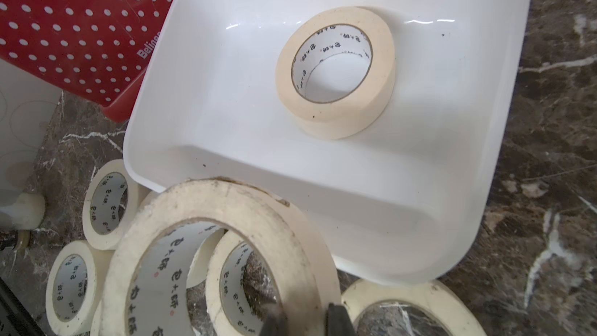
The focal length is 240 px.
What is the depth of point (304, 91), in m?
0.28
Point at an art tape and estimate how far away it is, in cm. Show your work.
Position in the image: (349, 31)
Edge pixels: (303, 24), (377, 118)
Size in the image = √((377 - 303)² + (118 - 24)²) = 120 px
Real size ≈ 12.0 cm
Distance = focal length × real size / size in the image = 240 × 12.0 / 120 = 24.0 cm
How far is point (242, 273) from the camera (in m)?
0.27
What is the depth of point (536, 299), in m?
0.18
